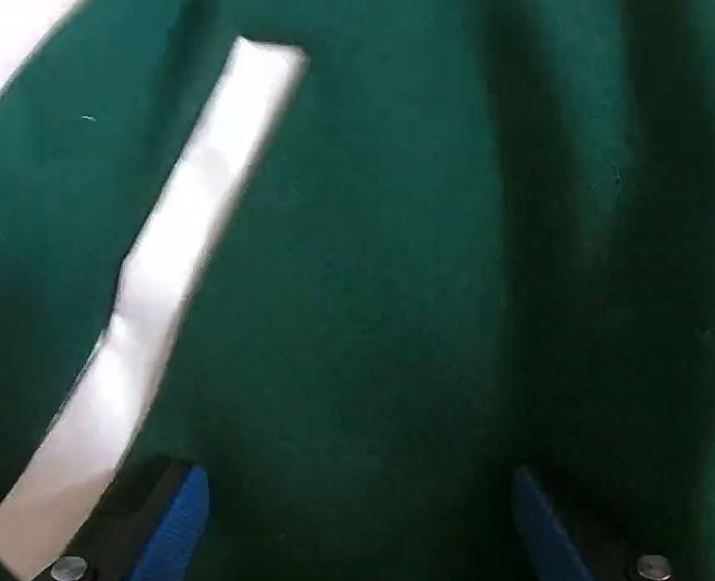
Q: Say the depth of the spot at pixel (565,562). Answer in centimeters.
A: 7.7 cm
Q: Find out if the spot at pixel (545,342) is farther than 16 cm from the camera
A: no
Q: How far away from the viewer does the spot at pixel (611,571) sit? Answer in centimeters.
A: 6.8 cm
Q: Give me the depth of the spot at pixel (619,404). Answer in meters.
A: 0.104 m
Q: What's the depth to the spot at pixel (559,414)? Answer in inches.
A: 4.2 in
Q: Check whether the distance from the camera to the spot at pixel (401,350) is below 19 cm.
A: yes
